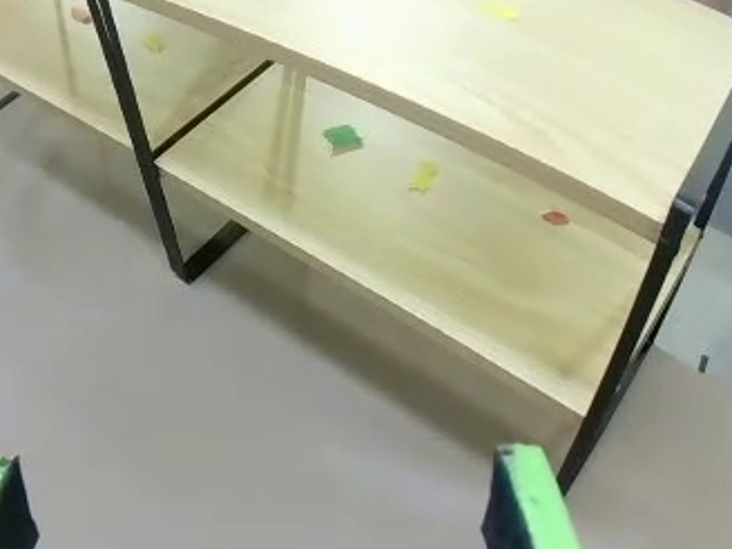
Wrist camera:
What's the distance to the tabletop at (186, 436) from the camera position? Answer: Around 66.3 centimeters.
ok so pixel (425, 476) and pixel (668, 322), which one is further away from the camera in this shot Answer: Pixel (668, 322) is the more distant one.
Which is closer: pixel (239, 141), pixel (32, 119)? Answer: Pixel (239, 141), by the look of it.
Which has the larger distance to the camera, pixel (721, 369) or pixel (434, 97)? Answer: Pixel (721, 369) lies farther out.
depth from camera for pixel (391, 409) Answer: The depth is 67.9 centimeters.
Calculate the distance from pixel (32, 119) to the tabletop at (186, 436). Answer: About 49.0 centimeters, straight-line.
